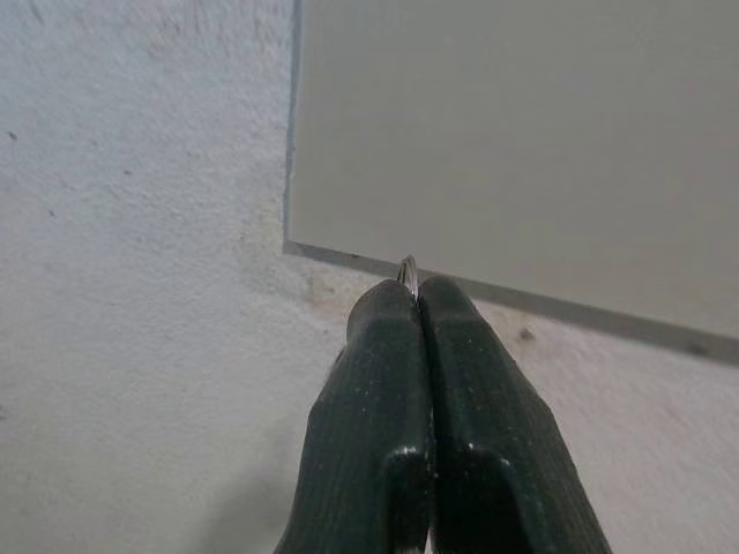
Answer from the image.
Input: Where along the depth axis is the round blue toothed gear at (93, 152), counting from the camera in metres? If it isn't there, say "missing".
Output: missing
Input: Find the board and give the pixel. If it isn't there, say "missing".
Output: (520, 140)
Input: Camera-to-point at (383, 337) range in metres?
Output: 0.072 metres
